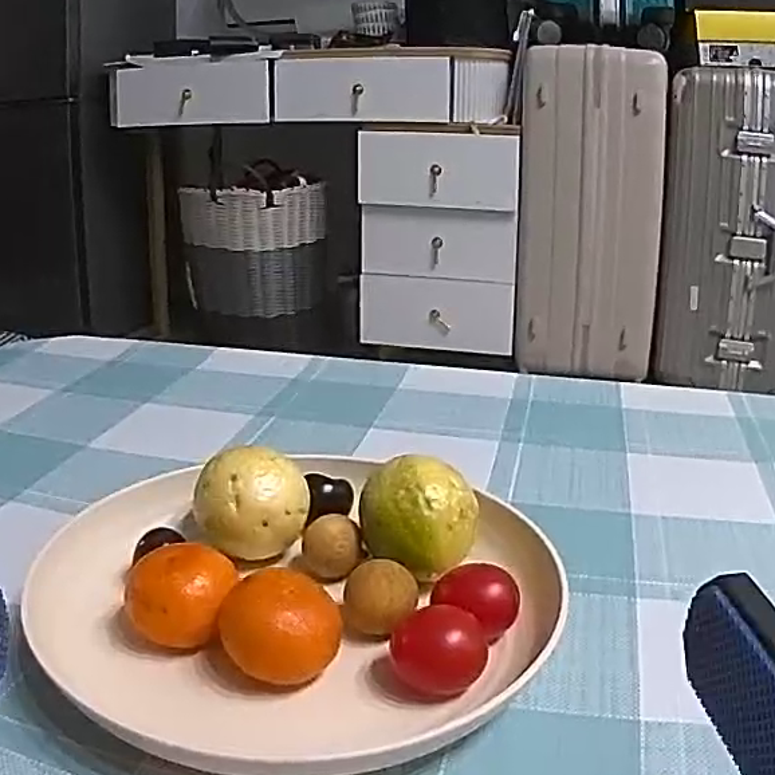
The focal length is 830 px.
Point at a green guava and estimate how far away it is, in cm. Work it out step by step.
Position in the image: (420, 511)
Edges: (364, 483), (469, 548)
Apparent size = √((469 - 364)² + (548 - 483)²) = 123 px
True size ≈ 4.9 cm
Distance from the camera = focal length × true size / apparent size = 830 × 4.9 / 123 = 33.1 cm
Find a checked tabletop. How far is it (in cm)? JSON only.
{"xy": [659, 488], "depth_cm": 41.2}
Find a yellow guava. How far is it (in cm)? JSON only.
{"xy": [252, 498], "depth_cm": 32.4}
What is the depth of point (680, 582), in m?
0.33
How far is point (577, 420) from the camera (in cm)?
50.4
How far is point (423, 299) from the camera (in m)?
2.14
